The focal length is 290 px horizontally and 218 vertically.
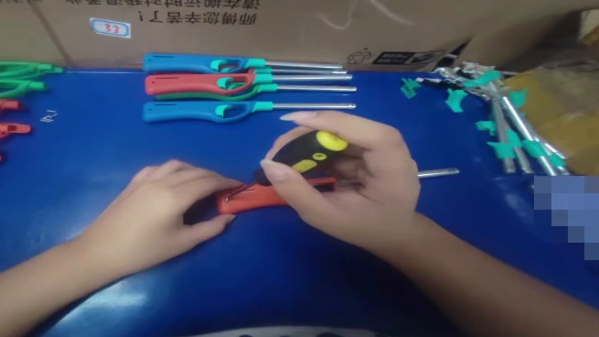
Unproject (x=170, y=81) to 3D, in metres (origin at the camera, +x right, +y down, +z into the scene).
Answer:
(-0.145, -0.132, 0.303)

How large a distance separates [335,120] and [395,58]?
34.9 centimetres

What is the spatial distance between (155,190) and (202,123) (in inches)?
5.81

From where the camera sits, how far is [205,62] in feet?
1.099

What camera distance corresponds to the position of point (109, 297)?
227 millimetres

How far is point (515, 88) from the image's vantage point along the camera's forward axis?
1.556 feet

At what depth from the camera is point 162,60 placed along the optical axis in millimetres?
314

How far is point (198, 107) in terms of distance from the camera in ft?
1.060

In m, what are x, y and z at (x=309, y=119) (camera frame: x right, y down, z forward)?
(0.004, -0.032, 0.151)

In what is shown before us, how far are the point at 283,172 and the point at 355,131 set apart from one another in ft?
0.154

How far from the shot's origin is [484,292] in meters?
0.267

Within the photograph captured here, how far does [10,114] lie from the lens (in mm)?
253

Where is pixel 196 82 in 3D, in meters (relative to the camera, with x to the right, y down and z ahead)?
(-0.117, -0.133, 0.317)

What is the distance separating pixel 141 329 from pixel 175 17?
384 millimetres

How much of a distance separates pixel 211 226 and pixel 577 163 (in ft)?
1.453

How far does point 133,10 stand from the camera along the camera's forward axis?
249mm

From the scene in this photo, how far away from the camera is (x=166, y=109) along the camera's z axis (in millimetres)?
306
